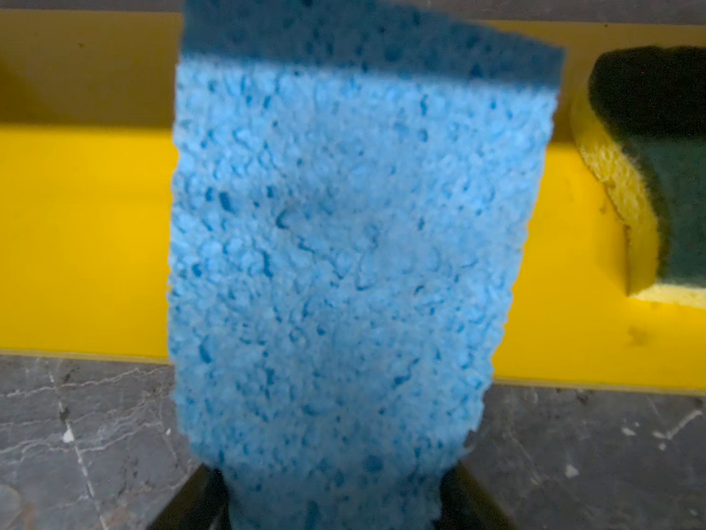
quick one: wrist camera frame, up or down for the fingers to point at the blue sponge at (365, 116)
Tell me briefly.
Up, toward the blue sponge at (365, 116).
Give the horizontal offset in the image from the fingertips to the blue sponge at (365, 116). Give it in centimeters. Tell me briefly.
Estimate: 0.8 cm to the right.
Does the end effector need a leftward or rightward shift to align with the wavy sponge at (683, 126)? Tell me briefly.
Right!
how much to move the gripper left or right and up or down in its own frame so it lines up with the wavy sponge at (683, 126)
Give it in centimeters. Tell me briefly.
Move 13.8 cm to the right and 8.1 cm up.
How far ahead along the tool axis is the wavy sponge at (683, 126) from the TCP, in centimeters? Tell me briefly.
6.9 cm forward.
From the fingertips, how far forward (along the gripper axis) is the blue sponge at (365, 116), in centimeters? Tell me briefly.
That'd be 0.8 cm.
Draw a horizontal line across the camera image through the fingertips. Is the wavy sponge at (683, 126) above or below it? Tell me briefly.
The wavy sponge at (683, 126) appears above the fingertips in the camera image.
